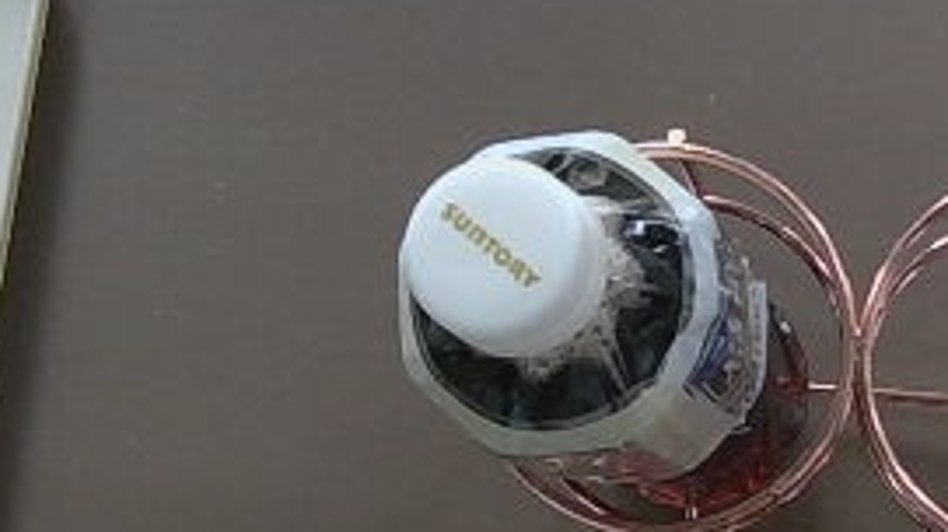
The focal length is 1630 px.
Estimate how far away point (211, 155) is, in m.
0.49
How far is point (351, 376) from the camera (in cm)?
47.5
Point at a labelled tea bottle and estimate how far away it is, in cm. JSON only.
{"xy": [589, 323], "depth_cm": 27.0}
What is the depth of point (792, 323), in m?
0.47
